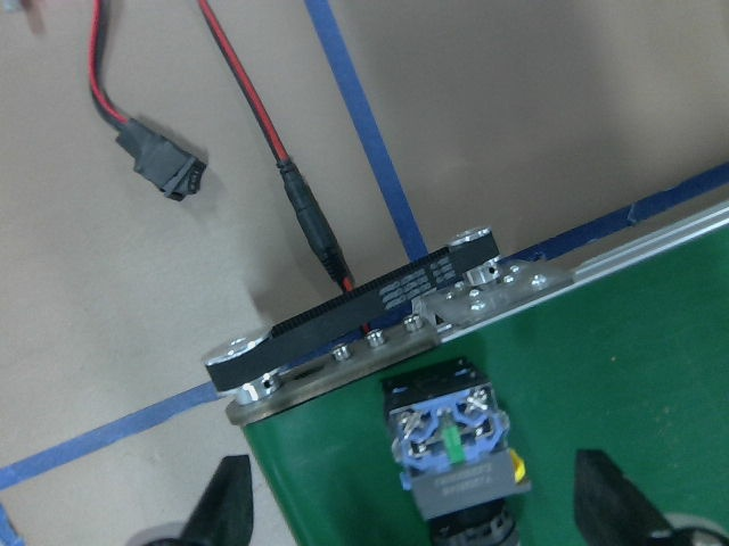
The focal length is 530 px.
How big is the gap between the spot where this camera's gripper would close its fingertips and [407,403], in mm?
24

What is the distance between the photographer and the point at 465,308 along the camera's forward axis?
0.660ft

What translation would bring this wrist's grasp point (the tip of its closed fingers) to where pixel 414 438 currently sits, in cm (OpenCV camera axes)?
(0.3, -0.1, 2.0)

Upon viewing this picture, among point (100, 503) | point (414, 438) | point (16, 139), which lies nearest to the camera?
point (414, 438)

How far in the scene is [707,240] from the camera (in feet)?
0.633

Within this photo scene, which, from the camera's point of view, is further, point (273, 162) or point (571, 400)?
point (273, 162)

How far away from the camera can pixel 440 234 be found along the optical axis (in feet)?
0.837

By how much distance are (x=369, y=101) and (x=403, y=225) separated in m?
0.060

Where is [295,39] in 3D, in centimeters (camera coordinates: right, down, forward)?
(-3.2, -10.6, 23.7)

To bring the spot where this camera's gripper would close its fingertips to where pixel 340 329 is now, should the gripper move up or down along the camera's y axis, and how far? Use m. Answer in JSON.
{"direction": "up", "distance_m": 0.038}

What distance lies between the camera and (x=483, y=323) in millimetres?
190

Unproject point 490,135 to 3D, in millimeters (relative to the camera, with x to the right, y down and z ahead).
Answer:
(58, -66, 252)

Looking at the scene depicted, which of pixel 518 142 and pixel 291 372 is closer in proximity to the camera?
pixel 291 372

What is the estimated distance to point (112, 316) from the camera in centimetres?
24.6

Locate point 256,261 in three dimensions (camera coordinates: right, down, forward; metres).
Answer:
(-0.052, -0.007, 0.249)

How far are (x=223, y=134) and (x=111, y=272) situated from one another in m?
0.082

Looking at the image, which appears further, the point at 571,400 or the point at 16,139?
the point at 16,139

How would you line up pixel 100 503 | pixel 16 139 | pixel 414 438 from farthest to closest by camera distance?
1. pixel 100 503
2. pixel 16 139
3. pixel 414 438

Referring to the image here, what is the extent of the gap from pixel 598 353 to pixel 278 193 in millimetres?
152

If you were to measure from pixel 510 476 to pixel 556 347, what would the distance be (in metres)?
0.049

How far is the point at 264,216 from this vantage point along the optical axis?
246 mm

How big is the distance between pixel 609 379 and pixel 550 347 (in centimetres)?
2.7

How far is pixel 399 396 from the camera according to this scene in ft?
0.604

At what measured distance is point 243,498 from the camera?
0.136m

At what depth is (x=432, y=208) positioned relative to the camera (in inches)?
9.96

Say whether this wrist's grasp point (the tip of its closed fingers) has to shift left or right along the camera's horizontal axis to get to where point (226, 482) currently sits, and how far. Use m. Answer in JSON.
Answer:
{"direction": "left", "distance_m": 0.047}

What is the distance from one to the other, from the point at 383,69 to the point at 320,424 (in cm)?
15.9
